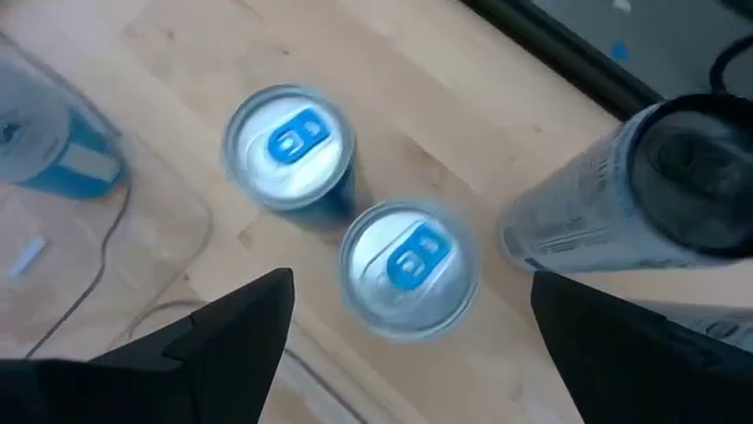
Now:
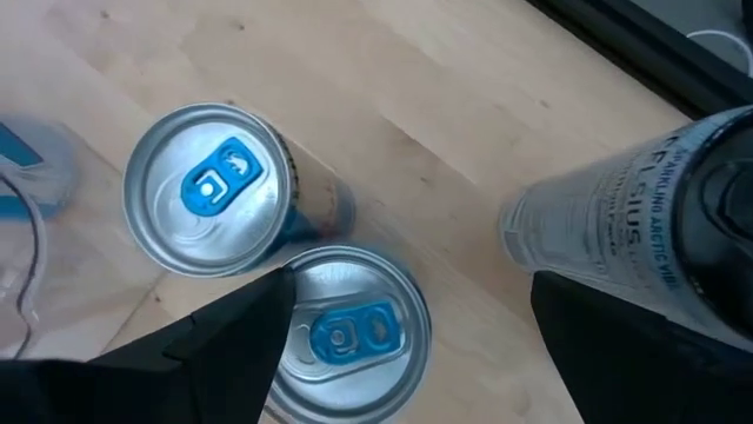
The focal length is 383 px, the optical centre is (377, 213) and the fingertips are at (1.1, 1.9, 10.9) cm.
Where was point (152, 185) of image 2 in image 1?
[244, 138]
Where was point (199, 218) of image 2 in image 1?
[279, 164]
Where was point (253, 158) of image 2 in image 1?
[323, 124]
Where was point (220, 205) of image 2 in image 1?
[296, 156]
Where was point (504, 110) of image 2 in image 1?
[504, 132]
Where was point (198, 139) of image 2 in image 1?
[283, 108]
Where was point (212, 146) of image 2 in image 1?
[294, 113]
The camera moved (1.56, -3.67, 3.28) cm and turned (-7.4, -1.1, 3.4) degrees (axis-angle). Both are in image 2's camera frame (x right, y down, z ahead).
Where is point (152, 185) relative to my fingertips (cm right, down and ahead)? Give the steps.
Match in image 1: (244, 138)
Lens distortion: small
Without the rotation = (244, 138) rotated by (7.4, 1.1, -3.4) degrees = (242, 94)
Disparity in y = 94 − 185 = -91 px
Pixels from centre = 94 − 213 = -119 px
Depth = (focal length × move down − pixels from centre × move ahead) / disparity = (383 × (-3.67) − (-119) × 3.28) / (-91) = (-1405.61 − (-390.32)) / (-91) = -1015.29 / (-91) = 11.2 cm
Right of the camera = (x − centre x) × depth / focal length = (152 − 377) × 11.2 / 383 = -6.6 cm
Down from the camera = (y − centre y) × depth / focal length = (185 − 213) × 11.2 / 383 = -0.8 cm
Offset = (right, down, depth) − fingertips = (-6.6, -0.8, 11.2) − (1.1, 1.9, 10.9) = (-7.7, -2.7, 0.3) cm
Would closing now pinch that exact spot? no
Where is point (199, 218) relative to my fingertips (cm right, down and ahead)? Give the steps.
Match in image 1: (279, 164)
Lens distortion: small
Without the rotation = (279, 164) rotated by (7.4, 1.1, -3.4) degrees = (280, 119)
Disparity in y = 119 − 218 = -99 px
Pixels from centre = 119 − 213 = -94 px
Depth = (focal length × move down − pixels from centre × move ahead) / disparity = (383 × (-3.67) − (-94) × 3.28) / (-99) = (-1405.61 − (-308.32)) / (-99) = -1097.29 / (-99) = 11.1 cm
Right of the camera = (x − centre x) × depth / focal length = (199 − 377) × 11.1 / 383 = -5.2 cm
Down from the camera = (y − centre y) × depth / focal length = (218 − 213) × 11.1 / 383 = 0.1 cm
Offset = (right, down, depth) − fingertips = (-5.2, 0.1, 11.1) − (1.1, 1.9, 10.9) = (-6.3, -1.8, 0.2) cm
Would closing now pinch that exact spot? no
